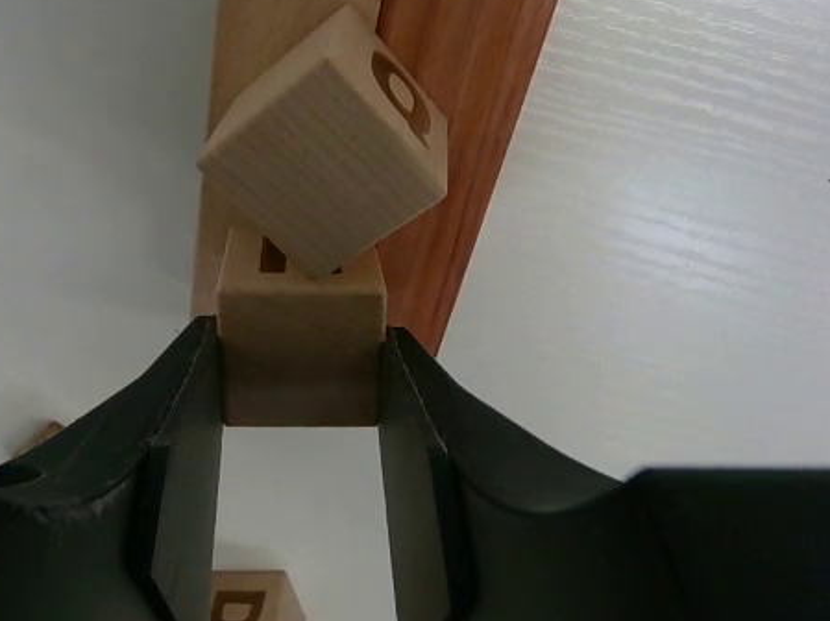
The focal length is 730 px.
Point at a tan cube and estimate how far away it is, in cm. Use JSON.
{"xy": [326, 154], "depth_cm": 11.0}
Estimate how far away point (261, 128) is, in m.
0.11
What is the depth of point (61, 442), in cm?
8.5
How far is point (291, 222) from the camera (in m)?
0.12
